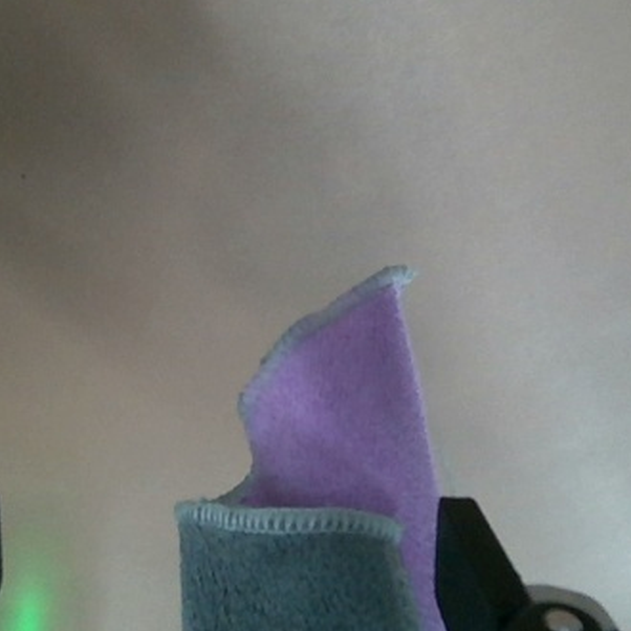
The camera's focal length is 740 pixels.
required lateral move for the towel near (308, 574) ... right
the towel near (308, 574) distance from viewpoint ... 7 in
